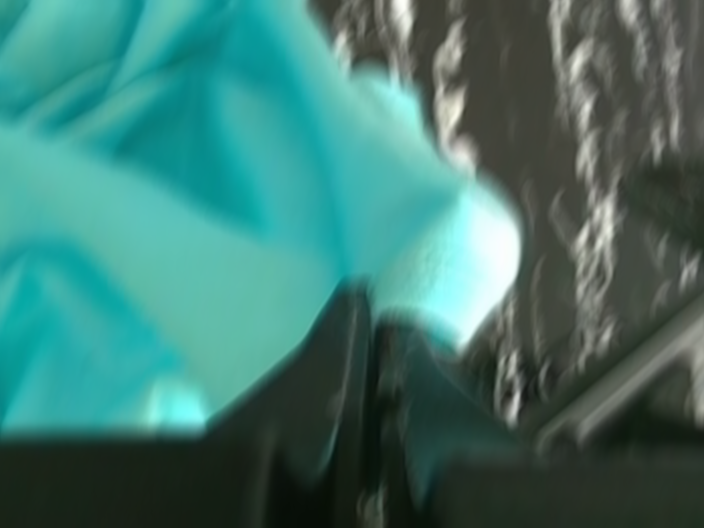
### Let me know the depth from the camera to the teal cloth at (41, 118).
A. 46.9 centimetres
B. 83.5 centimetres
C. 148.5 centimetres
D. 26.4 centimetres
D

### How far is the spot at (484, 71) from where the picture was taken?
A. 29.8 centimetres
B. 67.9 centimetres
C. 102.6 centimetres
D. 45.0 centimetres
D

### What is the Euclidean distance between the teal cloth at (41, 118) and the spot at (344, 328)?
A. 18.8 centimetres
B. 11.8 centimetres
A

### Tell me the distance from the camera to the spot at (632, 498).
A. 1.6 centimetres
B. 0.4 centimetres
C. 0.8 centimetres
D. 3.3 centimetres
D

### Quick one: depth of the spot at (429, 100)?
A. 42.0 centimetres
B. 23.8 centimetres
A

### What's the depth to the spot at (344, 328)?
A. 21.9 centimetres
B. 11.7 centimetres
B

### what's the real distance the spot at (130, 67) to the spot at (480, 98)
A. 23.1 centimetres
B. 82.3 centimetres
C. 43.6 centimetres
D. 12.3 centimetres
A

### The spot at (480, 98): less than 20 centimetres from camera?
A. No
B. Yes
A

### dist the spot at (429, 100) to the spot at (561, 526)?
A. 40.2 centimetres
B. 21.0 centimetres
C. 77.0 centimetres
A

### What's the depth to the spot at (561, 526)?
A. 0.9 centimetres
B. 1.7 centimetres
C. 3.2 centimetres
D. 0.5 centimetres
C

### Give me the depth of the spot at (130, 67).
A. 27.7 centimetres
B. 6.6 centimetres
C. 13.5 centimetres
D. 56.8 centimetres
A

